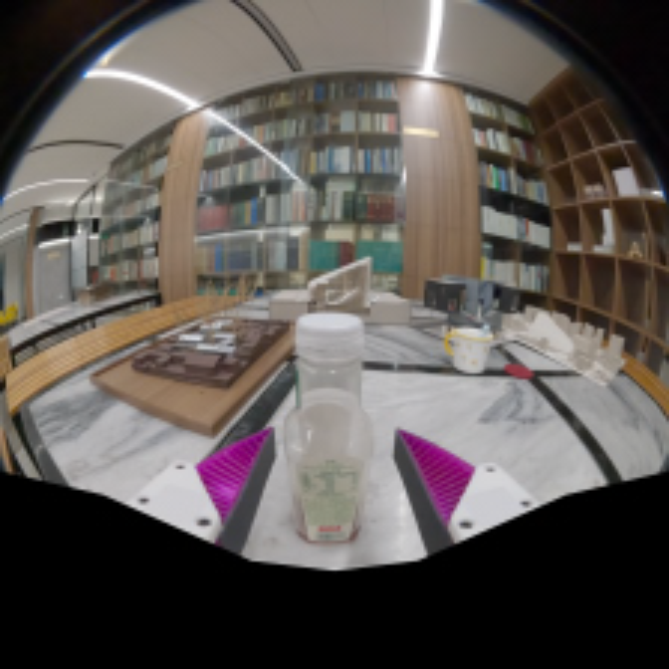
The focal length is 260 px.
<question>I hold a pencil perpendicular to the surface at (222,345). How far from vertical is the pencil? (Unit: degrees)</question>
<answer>2</answer>
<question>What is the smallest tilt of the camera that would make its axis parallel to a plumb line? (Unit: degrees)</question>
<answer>73</answer>
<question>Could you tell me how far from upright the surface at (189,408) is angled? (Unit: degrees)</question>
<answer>84</answer>
